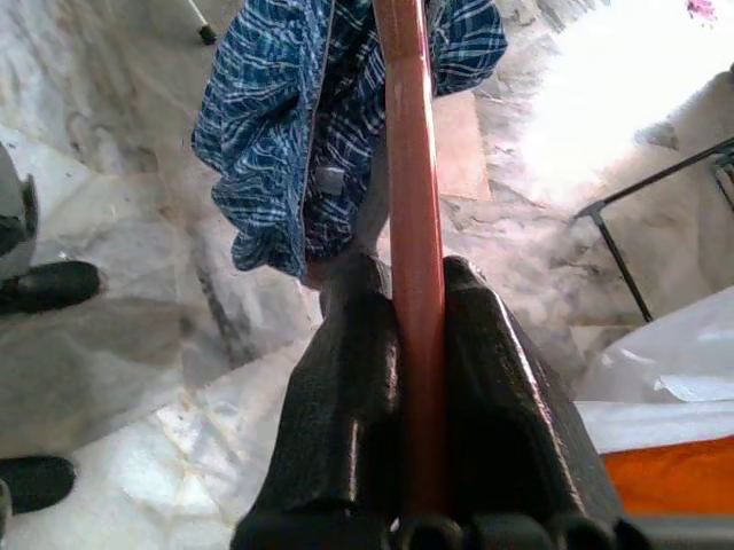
What distance is the red bar at (414, 287) from the camera at?
A) 1.9 in B) 2.8 in
-> B
Give me the range from the camera to the spot at (49, 297).
A) 55.3 in B) 25.7 in
-> B
What distance is the spot at (91, 246) from the camera at?
A) 28.4 in B) 18.4 in
-> A
Quick check: how far is the spot at (607, 291) from the red bar at (414, 287)?
A) 49.7 in B) 98.1 in
-> A
